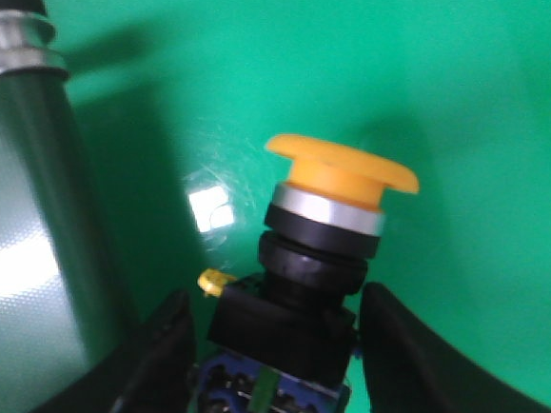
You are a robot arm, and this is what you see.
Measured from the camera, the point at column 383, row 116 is 7.5 in away.
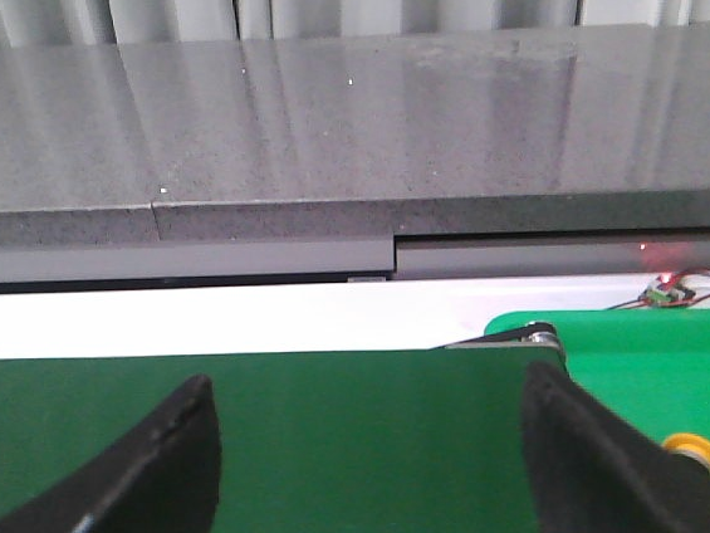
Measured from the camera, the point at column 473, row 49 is 39.1 in away.
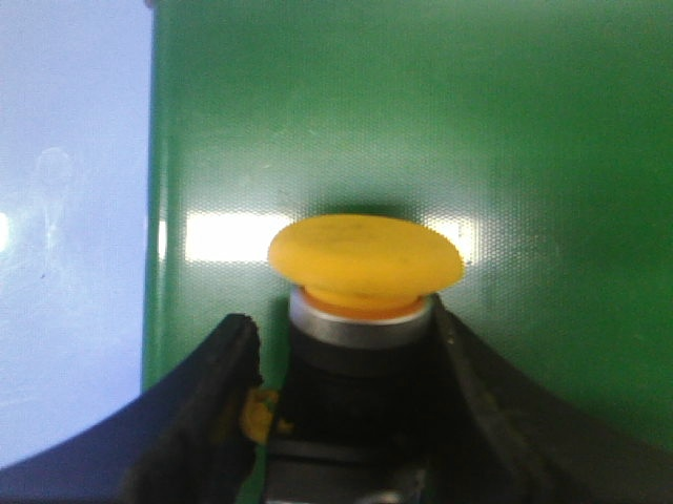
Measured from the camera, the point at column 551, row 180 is 5.2 in away.
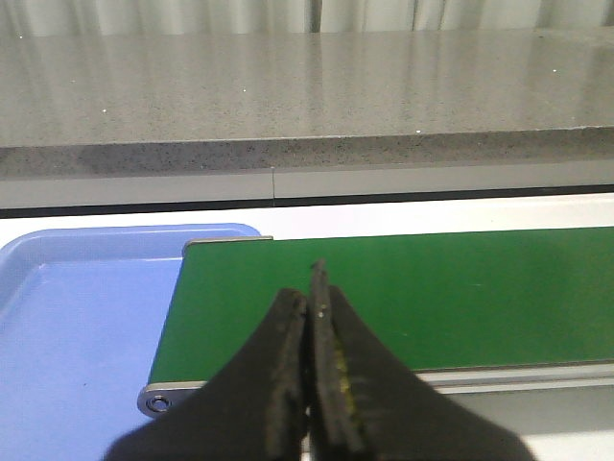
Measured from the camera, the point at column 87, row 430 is 12.9 in away.
